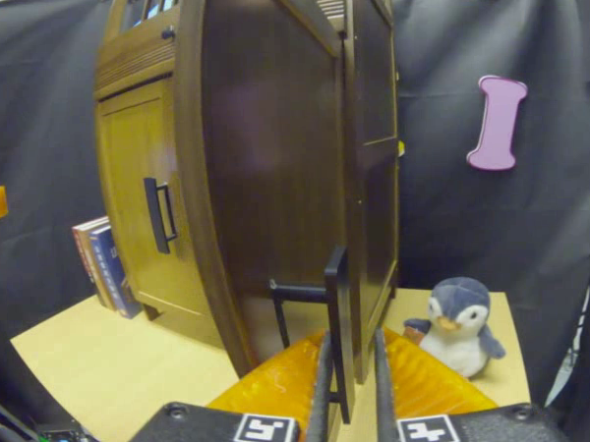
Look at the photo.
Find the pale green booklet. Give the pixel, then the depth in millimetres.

I can't tell, because I don't see any pale green booklet.

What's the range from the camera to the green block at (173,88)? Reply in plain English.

This photo doesn't show any green block.

